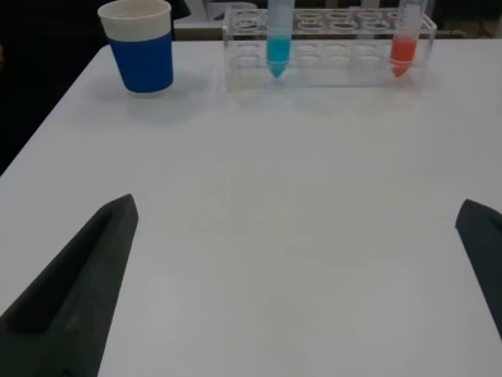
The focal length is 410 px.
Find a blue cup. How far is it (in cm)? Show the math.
Position in the image: (143, 75)
Edge pixels: (112, 48), (170, 46)
Apparent span = √((170 - 112)² + (48 - 46)²) = 58 px
Physical span ≈ 6.3 cm
Distance from the camera = focal length × physical span / apparent span = 410 × 6.3 / 58 = 44.5 cm
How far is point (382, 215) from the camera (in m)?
0.338
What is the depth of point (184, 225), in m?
0.330
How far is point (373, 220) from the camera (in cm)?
33.4
